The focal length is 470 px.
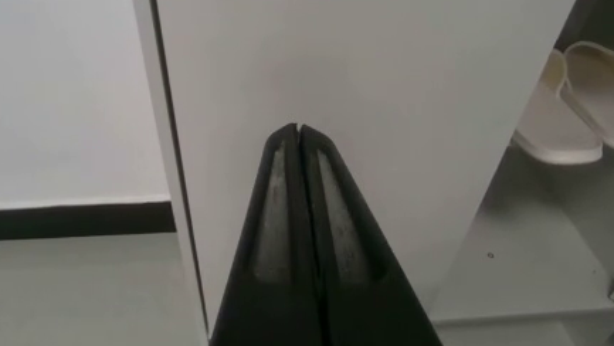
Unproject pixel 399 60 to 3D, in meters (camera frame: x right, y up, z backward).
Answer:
(0.051, 0.064, -0.269)

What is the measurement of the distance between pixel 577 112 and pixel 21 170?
2.201 ft

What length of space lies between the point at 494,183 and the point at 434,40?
1.499 ft

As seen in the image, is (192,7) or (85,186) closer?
(192,7)

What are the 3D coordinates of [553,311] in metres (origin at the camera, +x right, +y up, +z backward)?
(0.270, -0.152, -0.547)

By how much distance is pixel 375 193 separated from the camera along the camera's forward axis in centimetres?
34.4

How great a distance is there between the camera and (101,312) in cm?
63.2

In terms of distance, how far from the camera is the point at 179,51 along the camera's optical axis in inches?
9.31

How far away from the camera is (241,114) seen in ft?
0.892

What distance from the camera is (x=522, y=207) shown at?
0.647m

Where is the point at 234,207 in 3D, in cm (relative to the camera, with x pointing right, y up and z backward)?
(-5.2, -2.4, -32.5)

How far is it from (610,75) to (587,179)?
0.544 ft

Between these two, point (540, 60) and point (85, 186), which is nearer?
point (540, 60)

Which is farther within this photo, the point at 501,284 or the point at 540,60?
the point at 501,284

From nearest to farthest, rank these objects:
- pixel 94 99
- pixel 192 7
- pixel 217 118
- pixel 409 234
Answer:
pixel 192 7 < pixel 217 118 < pixel 409 234 < pixel 94 99

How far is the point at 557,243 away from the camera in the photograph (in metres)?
0.610

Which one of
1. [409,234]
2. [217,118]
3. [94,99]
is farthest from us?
[94,99]

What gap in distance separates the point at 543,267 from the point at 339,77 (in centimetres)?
44.3

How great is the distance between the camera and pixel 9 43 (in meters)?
0.495

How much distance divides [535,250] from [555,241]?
0.105 ft

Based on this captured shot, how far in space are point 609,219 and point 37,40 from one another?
0.684 meters

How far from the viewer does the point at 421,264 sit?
42.4 cm

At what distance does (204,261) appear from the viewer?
362 millimetres
